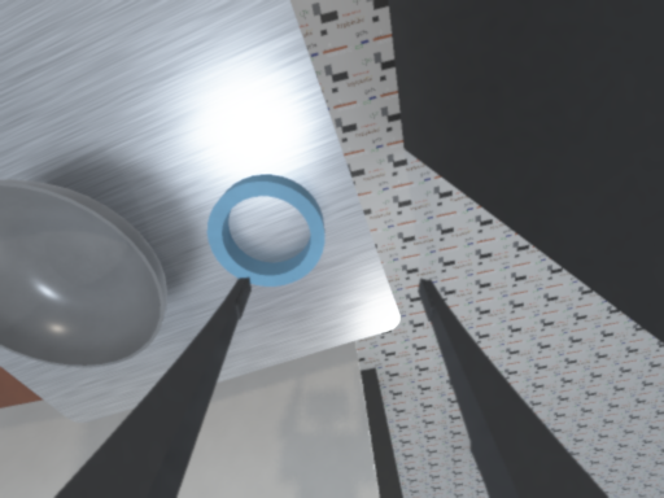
Which is farther out, point 210,479 or the bowl at pixel 74,279?
Answer: Point 210,479.
the depth at point 272,131?
Answer: 9.9 inches.
Roughly how far is the bowl at pixel 74,279 from point 210,479 in the actual scene?
Answer: 19.9 inches.
What depth does the camera see point 588,361 at?
Answer: 68.5 inches.
Can you tell me whether point 81,204 or point 532,153 is closer to the camera?
Answer: Point 81,204.
From the camera, how far is point 182,218?
Answer: 11.1 inches.
How far is point 81,204 to point 44,305?
Answer: 6.2 inches.
